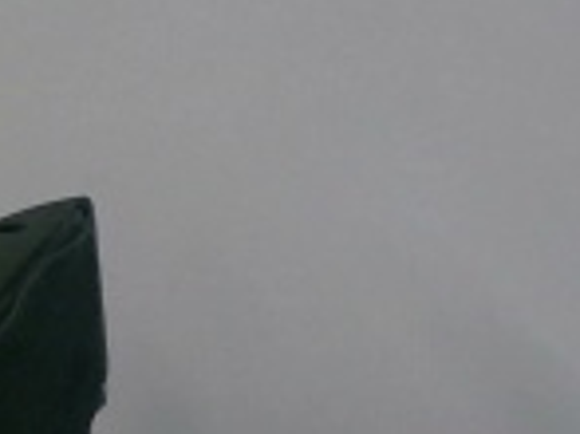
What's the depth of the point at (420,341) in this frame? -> Maybe 0.173 m.
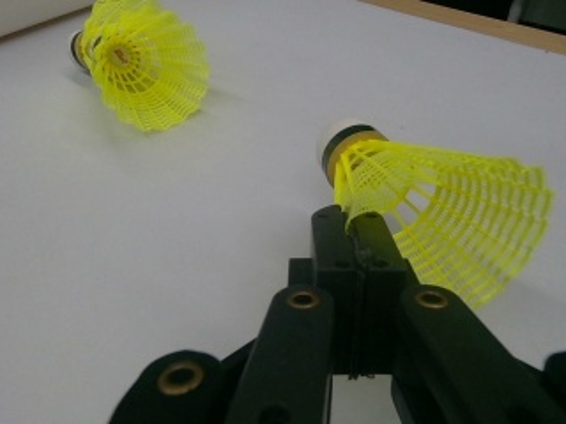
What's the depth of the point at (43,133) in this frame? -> Maybe 0.233 m.
